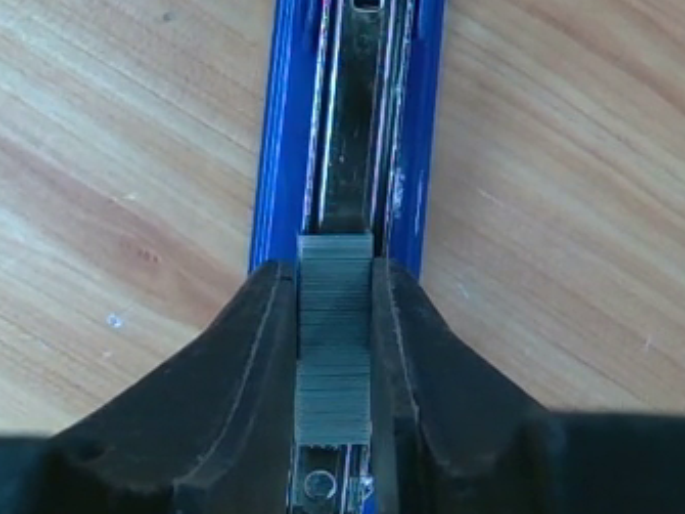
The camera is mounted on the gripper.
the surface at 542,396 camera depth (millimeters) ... 195
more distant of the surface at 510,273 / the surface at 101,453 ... surface at 510,273
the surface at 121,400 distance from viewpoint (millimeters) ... 90
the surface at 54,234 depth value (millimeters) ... 184
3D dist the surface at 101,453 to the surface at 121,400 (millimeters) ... 16
